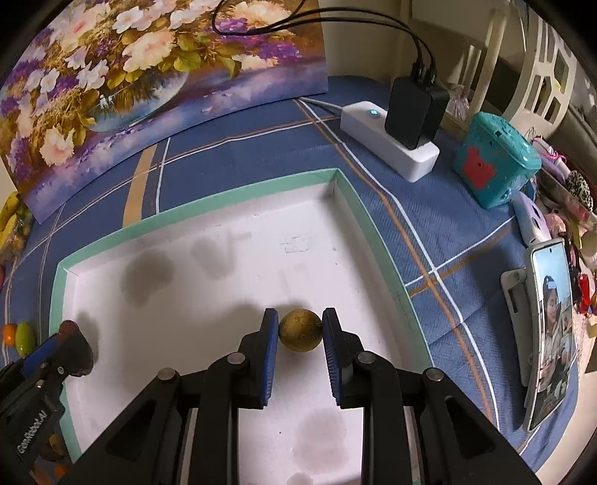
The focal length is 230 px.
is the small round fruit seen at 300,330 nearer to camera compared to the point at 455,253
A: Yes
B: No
A
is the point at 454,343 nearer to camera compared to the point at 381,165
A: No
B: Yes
B
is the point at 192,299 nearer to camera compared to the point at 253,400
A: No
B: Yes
A
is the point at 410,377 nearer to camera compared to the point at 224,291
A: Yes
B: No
A
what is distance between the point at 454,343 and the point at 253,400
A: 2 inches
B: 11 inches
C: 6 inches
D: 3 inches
C
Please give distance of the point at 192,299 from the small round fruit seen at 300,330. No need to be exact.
3 inches
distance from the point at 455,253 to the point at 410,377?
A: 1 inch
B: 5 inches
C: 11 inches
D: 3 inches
B
